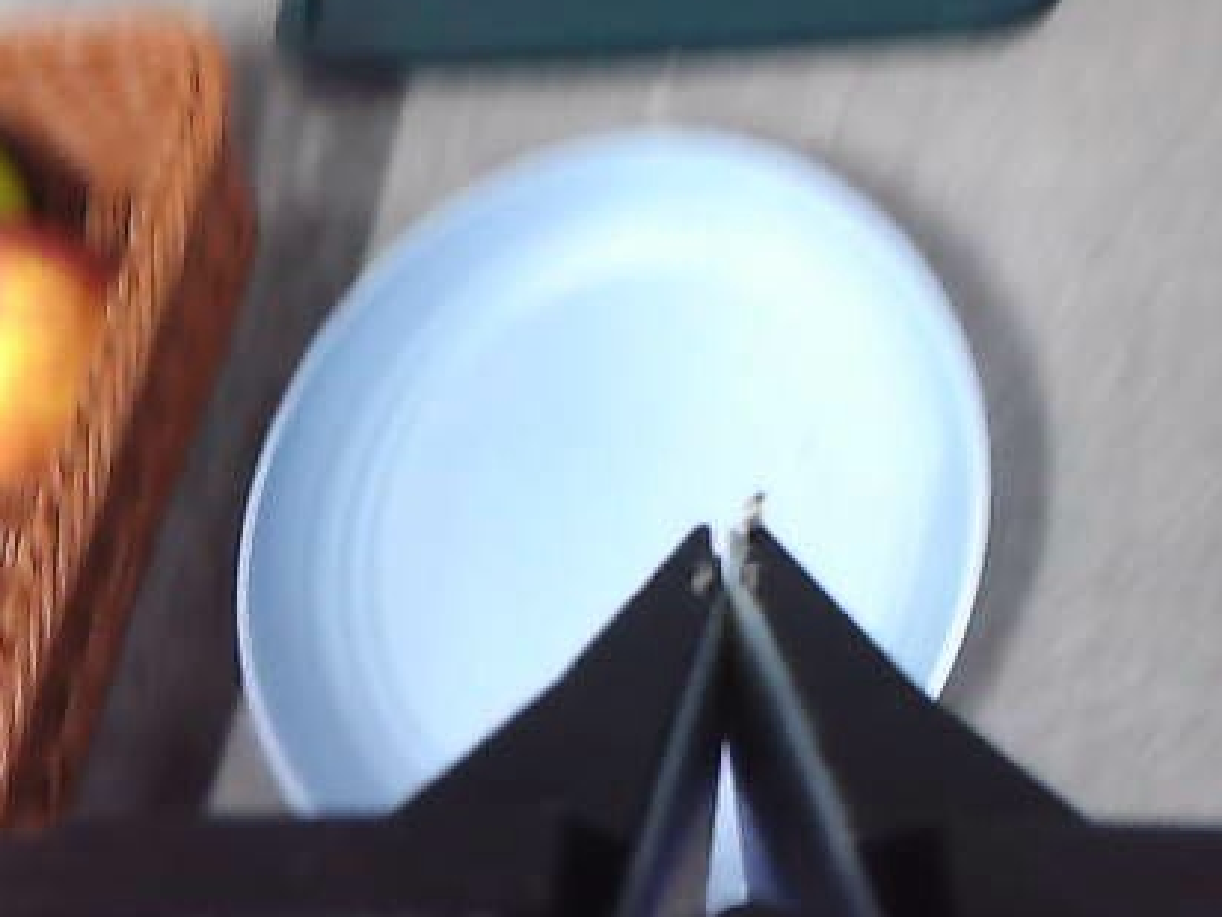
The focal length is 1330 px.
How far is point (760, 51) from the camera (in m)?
0.39
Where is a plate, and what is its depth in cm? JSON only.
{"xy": [532, 366], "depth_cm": 38.3}
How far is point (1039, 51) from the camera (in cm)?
35.7
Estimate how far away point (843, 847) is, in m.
0.08
